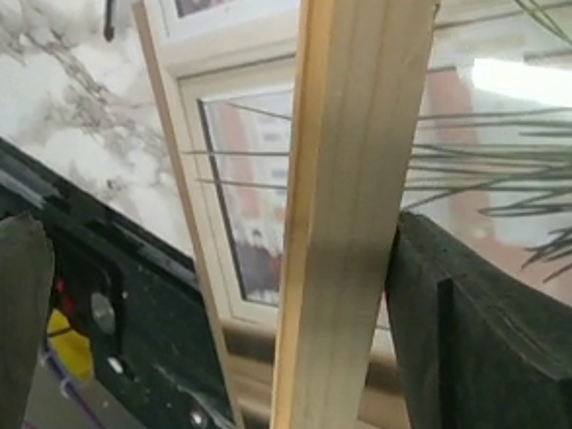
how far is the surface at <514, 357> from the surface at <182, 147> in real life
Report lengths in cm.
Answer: 31.3 centimeters
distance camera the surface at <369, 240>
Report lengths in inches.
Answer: 5.3 inches
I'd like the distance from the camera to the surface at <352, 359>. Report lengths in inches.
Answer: 6.0 inches
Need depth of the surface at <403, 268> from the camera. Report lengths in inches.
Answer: 5.3 inches
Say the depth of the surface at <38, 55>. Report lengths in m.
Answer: 0.493 meters
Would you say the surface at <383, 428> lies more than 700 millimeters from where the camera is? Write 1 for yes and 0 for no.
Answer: 0
